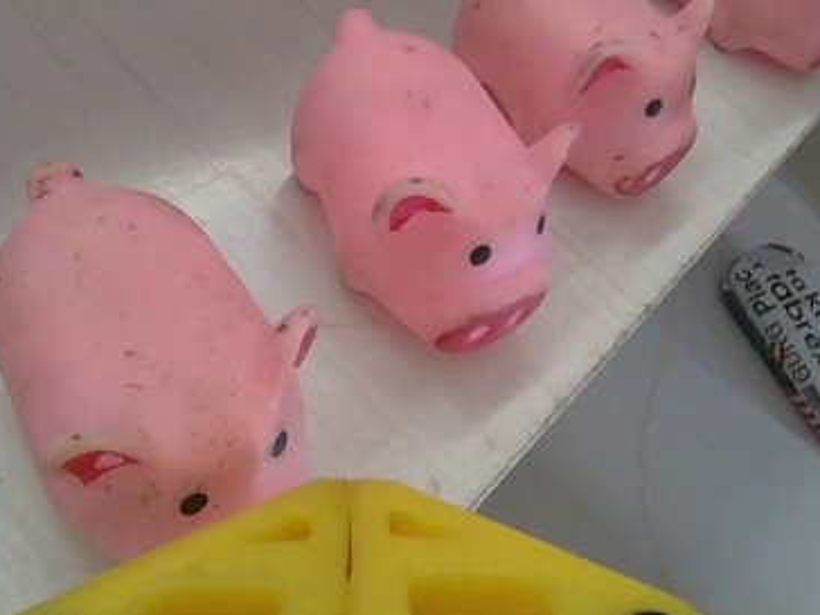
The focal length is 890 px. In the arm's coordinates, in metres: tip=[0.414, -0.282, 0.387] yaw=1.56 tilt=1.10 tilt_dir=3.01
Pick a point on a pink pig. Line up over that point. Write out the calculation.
Pink pig: pixel (147, 372)
Going straight down, the gripper lands at: (314, 572)
Offset right in the picture ≈ -0.023 m
Offset up in the picture ≈ 0.012 m
Picture right, in the arm's axes = (cos(yaw), sin(yaw)) = (cos(1.56), sin(1.56)) = (0.011, 1.000)
Picture up, in the arm's axes = (-sin(yaw), cos(yaw)) = (-1.000, 0.011)
Move = offset right * picture right + offset up * picture up = -0.023 * (0.011, 1.000) + 0.012 * (-1.000, 0.011) = (-0.012, -0.023) m
Goal = tip + move = (0.414, -0.282) + (-0.012, -0.023) = (0.402, -0.305) m
Length of the move = sqrt((-0.012)^2 + (-0.023)^2) = 0.026 m
Lined up to begin with (within 0.02 m)? 0.026 >= 0.02, so no
